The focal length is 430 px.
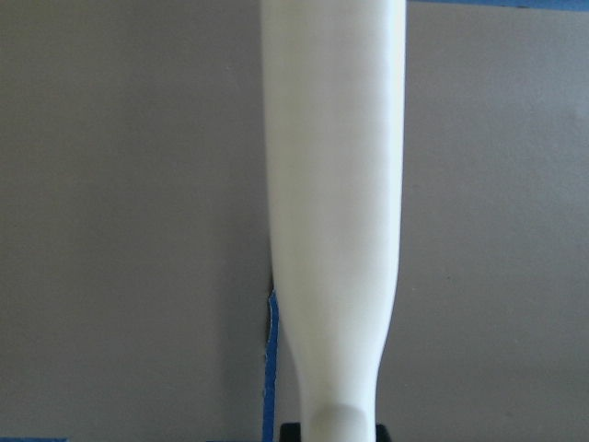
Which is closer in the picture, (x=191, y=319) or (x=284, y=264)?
(x=284, y=264)

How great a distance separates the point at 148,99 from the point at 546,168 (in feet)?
1.123

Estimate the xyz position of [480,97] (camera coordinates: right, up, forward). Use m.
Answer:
(0.155, 0.103, 0.357)

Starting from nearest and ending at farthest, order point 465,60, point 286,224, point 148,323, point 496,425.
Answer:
point 286,224
point 465,60
point 148,323
point 496,425

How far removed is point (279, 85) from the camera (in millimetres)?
119

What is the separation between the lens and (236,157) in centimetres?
35.8

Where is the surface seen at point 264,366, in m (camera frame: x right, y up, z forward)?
(-0.028, -0.133, 0.385)

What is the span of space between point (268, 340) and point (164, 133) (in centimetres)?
20.0

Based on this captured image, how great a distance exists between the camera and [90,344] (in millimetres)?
377

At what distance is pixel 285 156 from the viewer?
0.389ft

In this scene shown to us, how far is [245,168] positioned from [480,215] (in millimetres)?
209

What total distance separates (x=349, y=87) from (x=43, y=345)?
383 mm

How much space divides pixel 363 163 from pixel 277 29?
4.5 centimetres

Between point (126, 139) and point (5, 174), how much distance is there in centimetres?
10.5

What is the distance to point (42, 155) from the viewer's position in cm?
35.2

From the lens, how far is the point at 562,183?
14.58 inches

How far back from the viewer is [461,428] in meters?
0.401

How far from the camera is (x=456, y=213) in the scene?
371 mm

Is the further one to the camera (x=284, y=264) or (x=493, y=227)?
(x=493, y=227)

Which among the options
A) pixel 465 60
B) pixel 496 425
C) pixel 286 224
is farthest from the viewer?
pixel 496 425

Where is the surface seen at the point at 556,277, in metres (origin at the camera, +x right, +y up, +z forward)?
(0.235, -0.052, 0.382)

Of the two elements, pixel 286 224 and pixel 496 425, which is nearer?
pixel 286 224

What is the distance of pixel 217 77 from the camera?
34.8 cm
